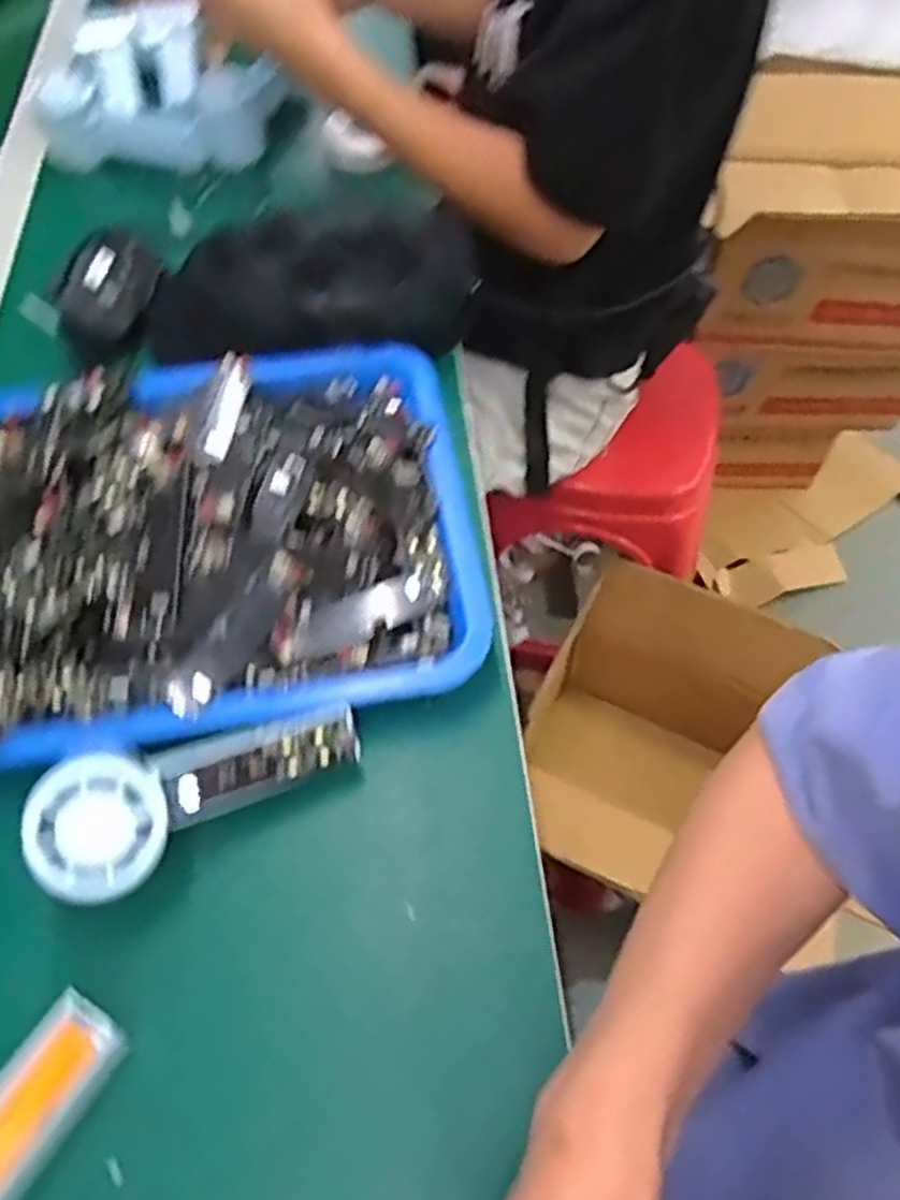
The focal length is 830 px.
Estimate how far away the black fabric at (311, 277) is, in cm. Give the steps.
Edges: (155, 289), (476, 283)
Actual span ≈ 23.5 cm
Apparent span = sqrt((476 - 155)^2 + (289 - 283)^2) = 321 px
Depth = focal length * actual span / apparent span = 830 * 23.5 / 321 = 60.8 cm
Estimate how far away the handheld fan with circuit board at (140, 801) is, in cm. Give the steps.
Edges: (20, 828), (360, 759)
Actual span ≈ 16.2 cm
Apparent span = sqrt((360 - 20)^2 + (828 - 759)^2) = 347 px
Depth = focal length * actual span / apparent span = 830 * 16.2 / 347 = 38.7 cm
